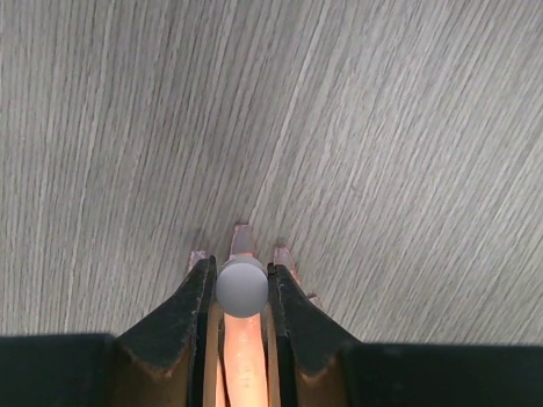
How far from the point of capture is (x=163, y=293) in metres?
0.205

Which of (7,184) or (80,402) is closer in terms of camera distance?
(80,402)

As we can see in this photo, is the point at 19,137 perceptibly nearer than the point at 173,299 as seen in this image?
No

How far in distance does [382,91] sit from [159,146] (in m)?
0.087

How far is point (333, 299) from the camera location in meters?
0.206

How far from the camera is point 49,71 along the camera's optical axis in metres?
0.166

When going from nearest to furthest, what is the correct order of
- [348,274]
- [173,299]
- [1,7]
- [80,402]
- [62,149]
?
1. [80,402]
2. [173,299]
3. [1,7]
4. [62,149]
5. [348,274]

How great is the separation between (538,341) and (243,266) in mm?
168

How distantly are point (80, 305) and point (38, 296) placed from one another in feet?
0.064

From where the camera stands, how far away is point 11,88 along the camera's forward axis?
16.8cm

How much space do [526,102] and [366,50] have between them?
6.3 cm

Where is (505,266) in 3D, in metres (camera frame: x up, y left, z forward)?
(-0.027, -0.101, 0.199)

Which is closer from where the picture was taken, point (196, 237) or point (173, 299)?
point (173, 299)

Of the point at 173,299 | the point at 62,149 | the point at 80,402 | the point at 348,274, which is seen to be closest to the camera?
the point at 80,402

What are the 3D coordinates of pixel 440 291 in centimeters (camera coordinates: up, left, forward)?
(-4.0, -7.5, 20.4)

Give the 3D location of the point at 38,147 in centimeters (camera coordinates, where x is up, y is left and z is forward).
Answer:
(2.2, 9.3, 17.7)

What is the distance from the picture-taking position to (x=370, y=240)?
194 mm

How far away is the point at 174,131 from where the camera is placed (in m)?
0.175

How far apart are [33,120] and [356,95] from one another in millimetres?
124

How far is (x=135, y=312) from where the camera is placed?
0.209 metres

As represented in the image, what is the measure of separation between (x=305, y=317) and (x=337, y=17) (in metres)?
0.110

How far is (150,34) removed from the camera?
162mm

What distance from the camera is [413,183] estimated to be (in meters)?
0.184
